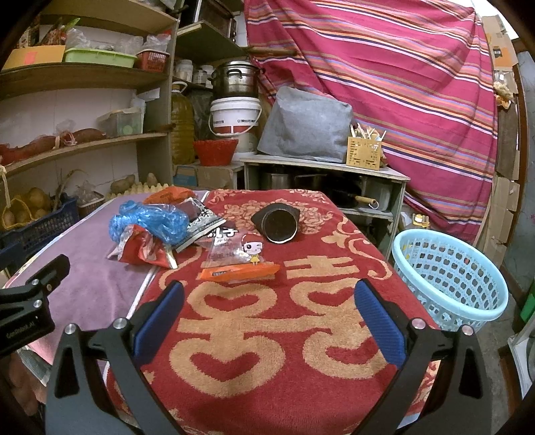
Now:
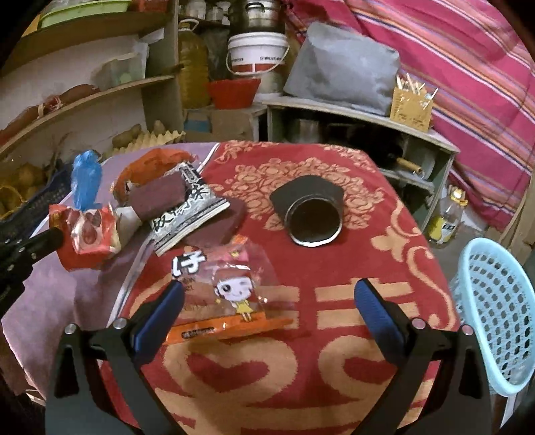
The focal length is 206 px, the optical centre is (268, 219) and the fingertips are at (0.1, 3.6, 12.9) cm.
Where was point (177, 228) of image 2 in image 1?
[192, 233]
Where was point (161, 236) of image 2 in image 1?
[180, 238]
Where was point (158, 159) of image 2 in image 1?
[170, 194]
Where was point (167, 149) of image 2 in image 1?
[178, 188]
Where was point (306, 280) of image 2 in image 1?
[277, 258]
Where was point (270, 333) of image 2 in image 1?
[257, 281]
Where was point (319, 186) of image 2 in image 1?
[281, 206]
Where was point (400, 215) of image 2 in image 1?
[344, 224]
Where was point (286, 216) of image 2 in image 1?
[262, 223]
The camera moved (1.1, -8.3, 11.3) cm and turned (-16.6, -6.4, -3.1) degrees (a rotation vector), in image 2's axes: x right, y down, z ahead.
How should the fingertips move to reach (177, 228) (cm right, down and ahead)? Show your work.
Same point in image 1: (192, 233)
Lens distortion: small
Corrected for the turn = (192, 233) rotated by (16.6, 6.4, 3.1) degrees = (217, 170)
Shift in y = 170 - 228 = -58 px
Pixels from centre = 170 - 219 = -49 px
Depth = (focal length * move down - pixels from centre * move ahead) / shift = (206 * (-8.3) - (-49) * 11.3) / (-58) = (-1709.8 - (-553.7)) / (-58) = -1156.1 / (-58) = 19.9 cm
Right of the camera ~ -9.4 cm
Down from the camera ~ 0.9 cm
Offset = (right, down, depth) - fingertips = (-9.4, 0.9, 19.9) - (0.1, 3.6, 12.9) = (-9.5, -2.7, 7.0) cm
Between the fingers? no
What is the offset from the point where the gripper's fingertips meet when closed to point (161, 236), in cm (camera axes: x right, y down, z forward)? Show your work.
Same point in image 1: (180, 238)
Lens distortion: large, but it has little effect on this depth
Corrected for the turn = (180, 238) rotated by (16.6, 6.4, 3.1) degrees = (206, 174)
Shift in y = 174 - 236 = -62 px
Pixels from centre = 174 - 219 = -45 px
Depth = (focal length * move down - pixels from centre * move ahead) / shift = (206 * (-8.3) - (-45) * 11.3) / (-62) = (-1709.8 - (-508.5)) / (-62) = -1201.3 / (-62) = 19.4 cm
Right of the camera ~ -11.2 cm
Down from the camera ~ 1.7 cm
Offset = (right, down, depth) - fingertips = (-11.2, 1.7, 19.4) - (0.1, 3.6, 12.9) = (-11.3, -1.9, 6.5) cm
Between the fingers? no
